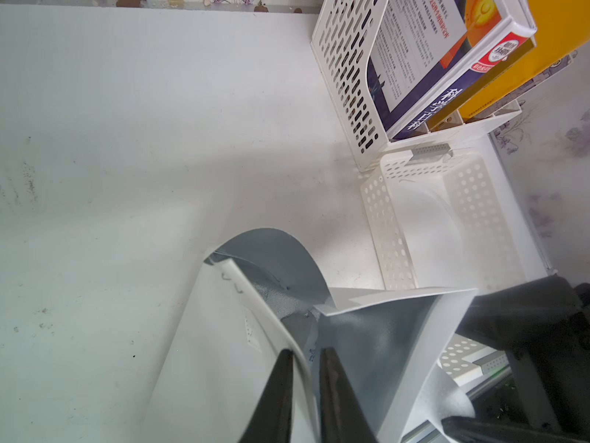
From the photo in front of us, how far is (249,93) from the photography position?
417 millimetres

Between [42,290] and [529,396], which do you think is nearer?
[529,396]

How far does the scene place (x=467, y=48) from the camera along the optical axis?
24.3 centimetres

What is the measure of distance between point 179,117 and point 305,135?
19.7cm

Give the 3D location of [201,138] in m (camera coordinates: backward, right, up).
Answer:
(-0.380, -0.140, 0.116)

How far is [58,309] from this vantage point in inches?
11.74

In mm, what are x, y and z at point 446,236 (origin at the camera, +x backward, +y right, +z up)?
(-448, 283, -27)

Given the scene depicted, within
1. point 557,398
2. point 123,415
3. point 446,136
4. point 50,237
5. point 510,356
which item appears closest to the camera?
point 557,398

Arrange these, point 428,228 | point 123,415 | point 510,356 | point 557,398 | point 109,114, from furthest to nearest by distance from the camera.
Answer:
point 428,228 → point 109,114 → point 123,415 → point 510,356 → point 557,398

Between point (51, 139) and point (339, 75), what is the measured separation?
42.1 cm

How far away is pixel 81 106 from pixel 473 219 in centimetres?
63.4

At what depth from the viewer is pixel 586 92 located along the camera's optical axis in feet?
1.50

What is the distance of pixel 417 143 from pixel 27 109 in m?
0.54

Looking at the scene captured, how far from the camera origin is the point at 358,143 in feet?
1.38

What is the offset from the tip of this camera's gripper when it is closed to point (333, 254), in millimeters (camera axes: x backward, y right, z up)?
(-294, 56, 1)

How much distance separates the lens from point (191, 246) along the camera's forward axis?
34.4 centimetres

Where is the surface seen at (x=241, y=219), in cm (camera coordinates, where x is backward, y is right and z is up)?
(-36.8, -7.7, 0.3)

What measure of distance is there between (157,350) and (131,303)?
0.06 metres

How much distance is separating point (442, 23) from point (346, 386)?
1.135 ft

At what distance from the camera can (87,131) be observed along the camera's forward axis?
346 mm

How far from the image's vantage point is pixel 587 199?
49.0 centimetres

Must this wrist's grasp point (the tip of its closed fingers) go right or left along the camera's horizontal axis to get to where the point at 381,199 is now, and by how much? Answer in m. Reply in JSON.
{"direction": "right", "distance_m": 0.125}

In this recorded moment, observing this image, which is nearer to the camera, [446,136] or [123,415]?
[123,415]

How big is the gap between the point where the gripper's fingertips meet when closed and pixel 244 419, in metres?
0.22

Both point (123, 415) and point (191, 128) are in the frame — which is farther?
point (191, 128)

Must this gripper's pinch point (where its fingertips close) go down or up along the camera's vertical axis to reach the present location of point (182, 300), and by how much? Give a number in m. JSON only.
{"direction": "down", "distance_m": 0.045}

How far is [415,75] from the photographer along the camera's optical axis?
0.31 metres
